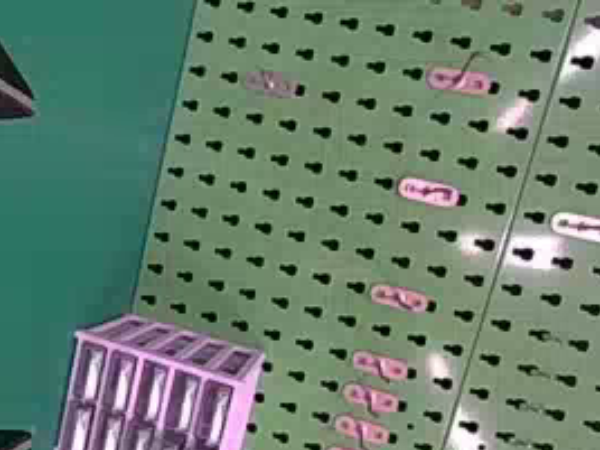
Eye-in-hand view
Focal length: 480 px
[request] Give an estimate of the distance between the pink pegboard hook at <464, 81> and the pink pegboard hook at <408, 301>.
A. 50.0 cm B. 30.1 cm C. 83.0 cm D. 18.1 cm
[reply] B
